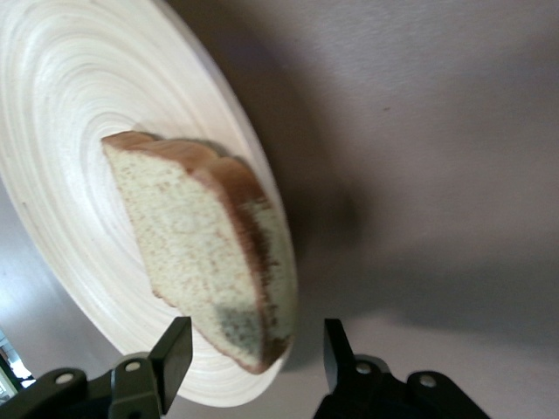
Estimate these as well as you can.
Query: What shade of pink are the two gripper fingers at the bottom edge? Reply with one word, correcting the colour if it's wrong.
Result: Black
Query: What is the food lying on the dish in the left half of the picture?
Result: A slice of bread
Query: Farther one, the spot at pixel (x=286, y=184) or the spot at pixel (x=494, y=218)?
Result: spot at pixel (x=286, y=184)
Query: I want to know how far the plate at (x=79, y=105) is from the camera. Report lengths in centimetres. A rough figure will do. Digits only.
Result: 21
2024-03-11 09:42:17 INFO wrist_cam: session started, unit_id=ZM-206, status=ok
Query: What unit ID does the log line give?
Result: ZM-206
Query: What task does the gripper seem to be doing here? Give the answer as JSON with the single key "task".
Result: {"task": "picking up or placing a slice of bread on a plate"}
